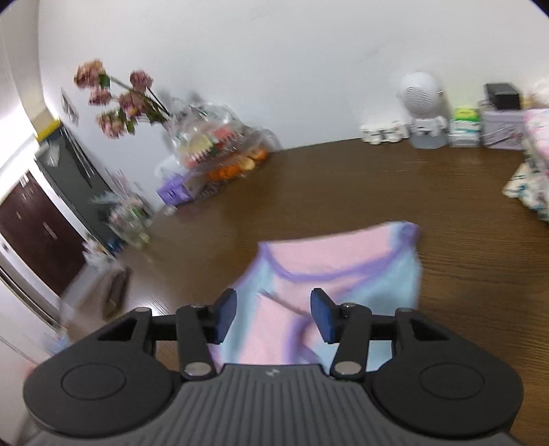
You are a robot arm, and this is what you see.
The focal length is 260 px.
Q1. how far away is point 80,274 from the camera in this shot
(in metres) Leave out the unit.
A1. 3.28

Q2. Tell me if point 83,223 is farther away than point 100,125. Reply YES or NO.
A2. YES

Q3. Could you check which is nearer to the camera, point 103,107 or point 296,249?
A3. point 296,249

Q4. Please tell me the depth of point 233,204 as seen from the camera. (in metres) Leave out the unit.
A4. 0.57

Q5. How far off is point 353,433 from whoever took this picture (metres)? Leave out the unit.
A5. 0.04

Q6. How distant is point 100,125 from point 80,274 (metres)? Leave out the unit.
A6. 3.76

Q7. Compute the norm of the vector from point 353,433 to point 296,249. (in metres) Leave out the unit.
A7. 0.29

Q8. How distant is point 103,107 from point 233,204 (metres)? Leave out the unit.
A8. 1.40

